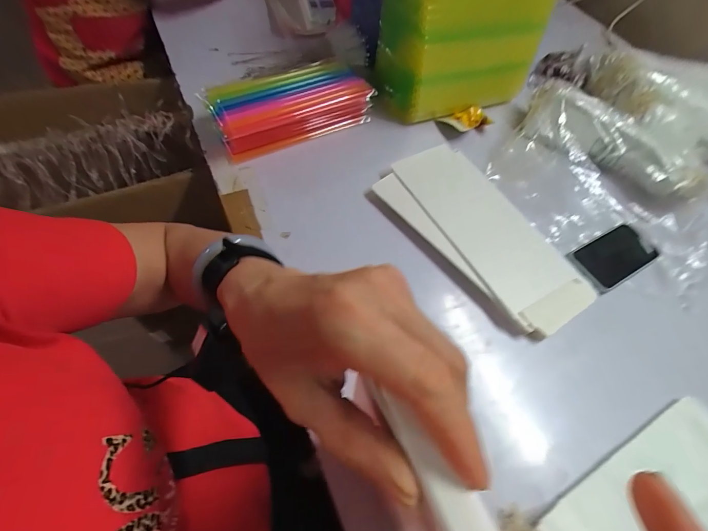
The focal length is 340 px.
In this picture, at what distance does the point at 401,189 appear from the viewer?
55.0cm

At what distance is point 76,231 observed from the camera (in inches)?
9.81

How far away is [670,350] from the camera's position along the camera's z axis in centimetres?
49.2

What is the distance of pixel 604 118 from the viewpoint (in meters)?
0.63

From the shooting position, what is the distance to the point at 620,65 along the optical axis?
0.72m

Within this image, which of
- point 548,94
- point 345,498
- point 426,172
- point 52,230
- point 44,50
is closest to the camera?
point 52,230

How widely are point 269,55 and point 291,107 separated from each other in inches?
11.07

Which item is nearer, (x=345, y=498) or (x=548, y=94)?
(x=345, y=498)

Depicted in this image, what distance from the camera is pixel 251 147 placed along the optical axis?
1.850 feet

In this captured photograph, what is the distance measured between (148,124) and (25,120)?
248 mm

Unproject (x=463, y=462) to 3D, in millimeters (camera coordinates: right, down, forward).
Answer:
(37, 67, 114)

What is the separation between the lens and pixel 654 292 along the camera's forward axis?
52.5 centimetres

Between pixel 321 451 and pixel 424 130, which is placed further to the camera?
pixel 424 130

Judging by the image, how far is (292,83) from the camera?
58.6 centimetres

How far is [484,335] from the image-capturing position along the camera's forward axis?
1.487 ft

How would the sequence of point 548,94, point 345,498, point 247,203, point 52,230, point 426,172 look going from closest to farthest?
point 52,230 < point 345,498 < point 247,203 < point 426,172 < point 548,94

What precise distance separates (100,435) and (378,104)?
0.65 metres

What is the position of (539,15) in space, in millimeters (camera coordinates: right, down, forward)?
(342, -461, 617)

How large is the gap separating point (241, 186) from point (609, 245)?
0.61 m

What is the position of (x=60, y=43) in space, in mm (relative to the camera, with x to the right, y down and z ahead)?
(-628, -475, 718)

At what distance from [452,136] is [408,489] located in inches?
26.38

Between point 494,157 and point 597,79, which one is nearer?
point 494,157

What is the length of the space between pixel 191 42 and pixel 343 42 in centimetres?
35.5
